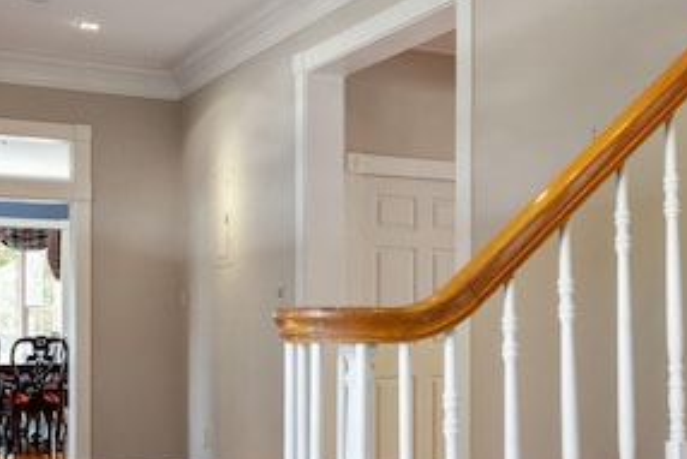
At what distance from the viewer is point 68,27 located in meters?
5.65

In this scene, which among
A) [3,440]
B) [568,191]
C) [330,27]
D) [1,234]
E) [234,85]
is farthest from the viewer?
[1,234]

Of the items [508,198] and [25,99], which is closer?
[508,198]

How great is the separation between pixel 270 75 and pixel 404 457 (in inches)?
158

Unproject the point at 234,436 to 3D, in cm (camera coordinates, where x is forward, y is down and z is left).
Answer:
(570, 128, 68)

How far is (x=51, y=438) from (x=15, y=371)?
0.74 m

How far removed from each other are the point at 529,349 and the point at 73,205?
13.0 feet

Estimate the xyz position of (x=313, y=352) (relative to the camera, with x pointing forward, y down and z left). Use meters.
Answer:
(1.84, 0.24, 0.06)

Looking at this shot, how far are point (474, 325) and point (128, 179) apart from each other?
363cm

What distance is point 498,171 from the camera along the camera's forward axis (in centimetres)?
357

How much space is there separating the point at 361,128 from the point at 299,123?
491 millimetres

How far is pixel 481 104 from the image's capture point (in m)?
3.69

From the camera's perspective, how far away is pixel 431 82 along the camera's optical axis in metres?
5.71

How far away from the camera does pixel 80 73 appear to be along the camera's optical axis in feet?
21.0

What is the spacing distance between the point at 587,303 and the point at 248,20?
10.3 ft

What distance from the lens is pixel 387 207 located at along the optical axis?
18.0 ft

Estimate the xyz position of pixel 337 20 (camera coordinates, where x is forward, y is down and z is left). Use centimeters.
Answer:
(479, -103, 3)

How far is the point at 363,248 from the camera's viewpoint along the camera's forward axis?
5.35 metres

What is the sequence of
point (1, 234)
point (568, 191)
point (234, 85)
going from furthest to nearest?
point (1, 234), point (234, 85), point (568, 191)

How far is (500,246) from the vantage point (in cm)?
176

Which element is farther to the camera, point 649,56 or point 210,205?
point 210,205

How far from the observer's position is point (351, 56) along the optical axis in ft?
15.5

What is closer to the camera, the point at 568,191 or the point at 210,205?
the point at 568,191
